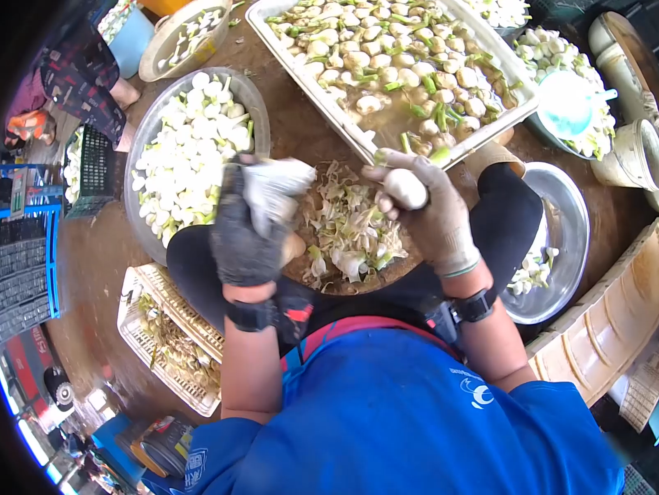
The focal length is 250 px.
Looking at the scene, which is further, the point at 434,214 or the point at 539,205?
the point at 539,205

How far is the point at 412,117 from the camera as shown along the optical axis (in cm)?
49.8

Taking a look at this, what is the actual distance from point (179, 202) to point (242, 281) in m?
0.673

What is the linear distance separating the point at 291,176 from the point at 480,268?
0.227 meters

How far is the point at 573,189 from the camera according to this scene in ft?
1.838

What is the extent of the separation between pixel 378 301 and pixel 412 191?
0.778ft

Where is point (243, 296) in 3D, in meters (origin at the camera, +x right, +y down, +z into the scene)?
(-0.093, 0.051, 0.256)

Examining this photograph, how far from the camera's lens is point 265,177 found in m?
0.212

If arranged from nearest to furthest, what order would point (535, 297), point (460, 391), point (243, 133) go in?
1. point (460, 391)
2. point (243, 133)
3. point (535, 297)

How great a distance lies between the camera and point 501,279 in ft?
1.231

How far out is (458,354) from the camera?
27.4 centimetres

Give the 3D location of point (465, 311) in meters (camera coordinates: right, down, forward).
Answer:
(0.161, 0.077, 0.263)

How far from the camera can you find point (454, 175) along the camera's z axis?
781 millimetres

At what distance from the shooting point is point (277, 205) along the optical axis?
0.733 feet

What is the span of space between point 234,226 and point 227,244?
1.9cm

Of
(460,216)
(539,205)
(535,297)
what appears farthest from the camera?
(535,297)

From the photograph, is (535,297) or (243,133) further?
(535,297)

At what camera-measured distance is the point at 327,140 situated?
0.807 metres

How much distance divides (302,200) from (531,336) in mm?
1189

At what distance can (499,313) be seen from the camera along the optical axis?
0.254 metres

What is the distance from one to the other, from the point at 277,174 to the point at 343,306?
10.89 inches

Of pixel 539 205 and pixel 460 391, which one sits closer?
pixel 460 391

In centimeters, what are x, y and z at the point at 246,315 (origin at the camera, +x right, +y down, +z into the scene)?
(-9.2, 7.2, 25.6)
